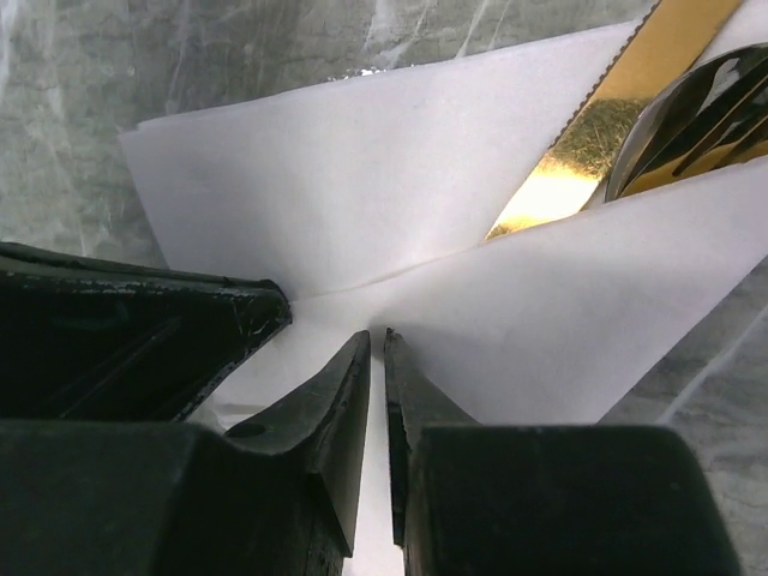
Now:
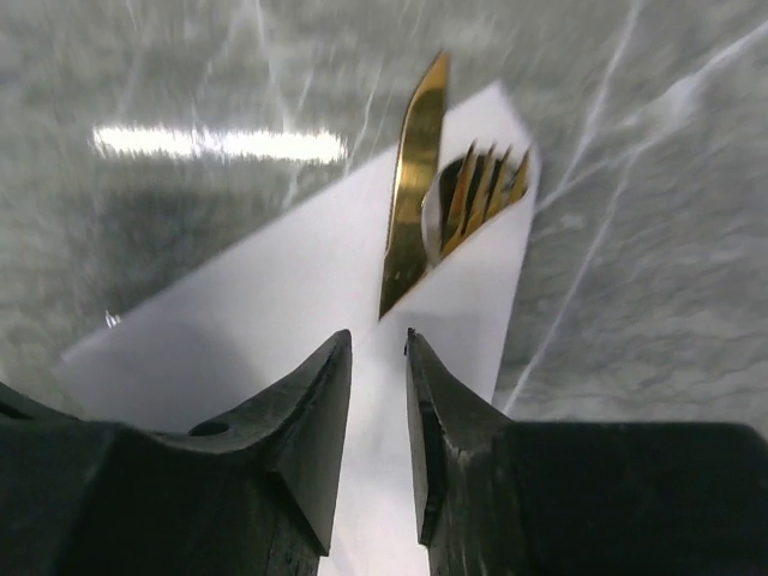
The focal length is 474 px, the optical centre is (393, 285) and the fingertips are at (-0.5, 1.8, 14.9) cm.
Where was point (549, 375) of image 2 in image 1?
[736, 388]
